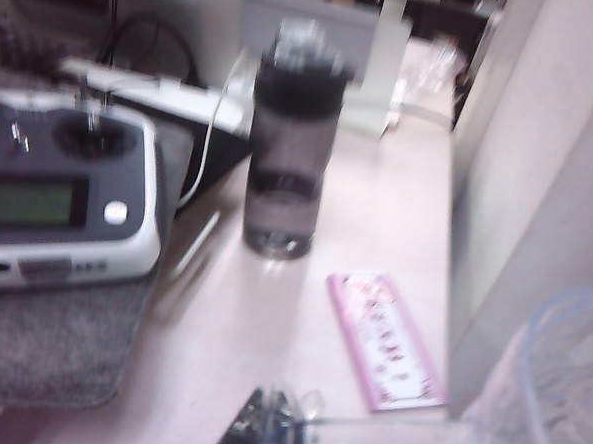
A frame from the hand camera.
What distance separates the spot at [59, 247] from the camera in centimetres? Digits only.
26.0
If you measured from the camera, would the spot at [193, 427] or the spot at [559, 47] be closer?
spot at [193, 427]
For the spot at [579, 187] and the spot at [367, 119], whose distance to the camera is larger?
spot at [367, 119]
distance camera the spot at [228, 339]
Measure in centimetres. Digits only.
34.8
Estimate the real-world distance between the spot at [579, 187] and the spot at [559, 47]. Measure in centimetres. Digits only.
16.4
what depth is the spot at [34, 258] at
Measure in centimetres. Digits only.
25.6
